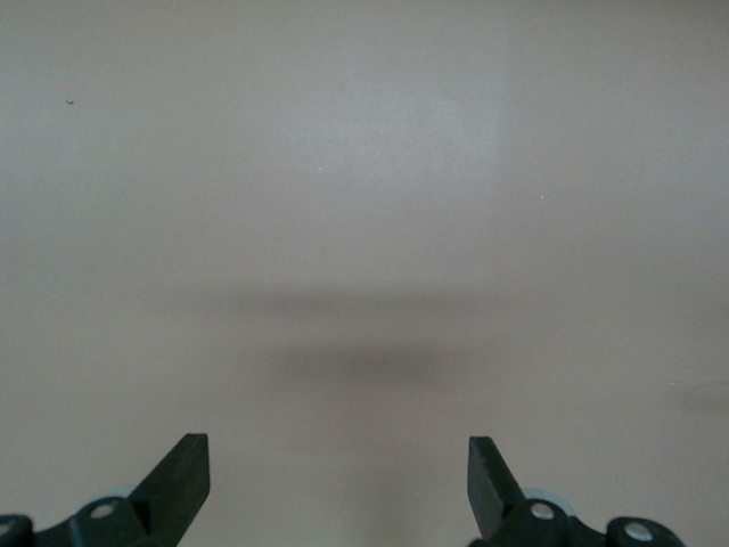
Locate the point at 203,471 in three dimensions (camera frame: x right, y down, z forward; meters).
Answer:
(-0.056, 0.065, 0.149)

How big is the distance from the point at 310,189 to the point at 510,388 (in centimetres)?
36.4

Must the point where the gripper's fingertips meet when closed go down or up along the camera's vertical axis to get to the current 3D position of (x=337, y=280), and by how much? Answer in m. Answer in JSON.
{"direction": "up", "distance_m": 0.059}

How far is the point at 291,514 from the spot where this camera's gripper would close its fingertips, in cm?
53.5

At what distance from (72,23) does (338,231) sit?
39.2cm

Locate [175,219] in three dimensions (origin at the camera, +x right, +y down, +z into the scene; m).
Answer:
(-0.239, -0.074, 0.548)

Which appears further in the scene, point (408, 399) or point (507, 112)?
point (408, 399)

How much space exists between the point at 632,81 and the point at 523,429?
451 millimetres

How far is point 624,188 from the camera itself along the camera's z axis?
0.53m

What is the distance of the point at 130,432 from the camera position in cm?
59.7

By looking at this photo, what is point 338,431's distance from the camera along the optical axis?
0.59 m

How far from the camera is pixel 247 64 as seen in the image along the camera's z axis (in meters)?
0.52

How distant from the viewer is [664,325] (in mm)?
563

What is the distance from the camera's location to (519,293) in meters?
0.56

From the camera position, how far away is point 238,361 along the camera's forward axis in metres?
0.58

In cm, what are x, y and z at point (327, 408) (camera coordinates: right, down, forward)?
(-5.4, 17.3, 58.8)

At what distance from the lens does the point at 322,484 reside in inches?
23.91

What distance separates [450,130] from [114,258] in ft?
1.47

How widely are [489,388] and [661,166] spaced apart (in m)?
0.34

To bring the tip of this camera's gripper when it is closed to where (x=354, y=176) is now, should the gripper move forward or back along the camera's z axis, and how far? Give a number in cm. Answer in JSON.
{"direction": "forward", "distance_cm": 37.2}

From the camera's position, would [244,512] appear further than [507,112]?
Yes

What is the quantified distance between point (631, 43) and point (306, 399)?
0.58m

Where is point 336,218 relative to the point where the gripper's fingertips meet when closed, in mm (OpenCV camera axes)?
(-28, -136, 381)

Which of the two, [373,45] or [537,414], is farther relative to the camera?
[537,414]

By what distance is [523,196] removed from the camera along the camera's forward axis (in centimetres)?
53.8
